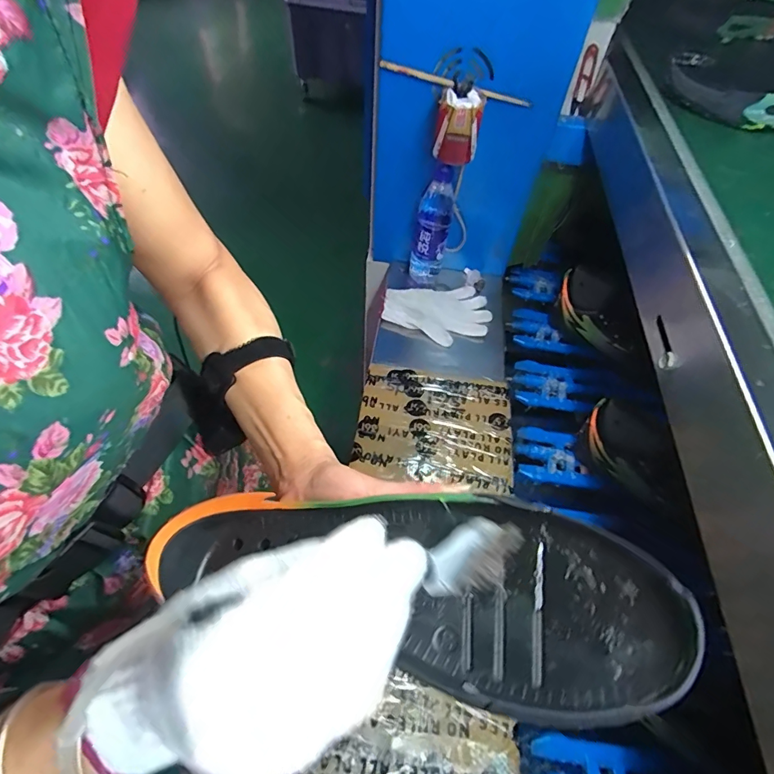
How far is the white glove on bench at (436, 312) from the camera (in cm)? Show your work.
Edges: (381, 319), (491, 314)
Real size ≈ 20.9 cm
Size in pixels = √((491 − 381)² + (319 − 314)²) = 110 px
Focal length ≈ 440 px
Distance = focal length × real size ÷ size in pixels = 440 × 20.9 ÷ 110 = 83.6 cm
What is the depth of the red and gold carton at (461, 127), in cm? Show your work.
Edges: (473, 88), (461, 166)
Real size ≈ 11.8 cm
Size in pixels = √((473 − 461)² + (166 − 88)²) = 79 px
Distance = focal length × real size ÷ size in pixels = 440 × 11.8 ÷ 79 = 65.7 cm
